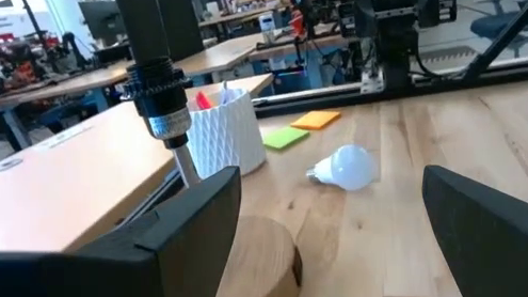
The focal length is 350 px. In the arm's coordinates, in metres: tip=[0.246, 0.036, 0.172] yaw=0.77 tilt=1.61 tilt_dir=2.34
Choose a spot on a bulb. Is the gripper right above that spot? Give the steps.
Bulb: pixel (347, 170)
Where the gripper would land: below the image
Offset right in the image ≈ 0.008 m
Offset up in the image ≈ 0.308 m
Image right, in the arm's axes = (cos(yaw), sin(yaw)) = (cos(0.77), sin(0.77)) = (0.718, 0.696)
Image up, in the arm's axes = (-sin(yaw), cos(yaw)) = (-0.696, 0.718)
Move = offset right · image right + offset up · image up = 0.008 · (0.718, 0.696) + 0.308 · (-0.696, 0.718) = (-0.209, 0.227) m
Target = tip + move = (0.246, 0.036) + (-0.209, 0.227) = (0.037, 0.263) m
Distance to move = √((-0.209)² + 0.227²) = 0.309 m
Lined up (within 0.02 m)? 0.309 ≥ 0.02, so no
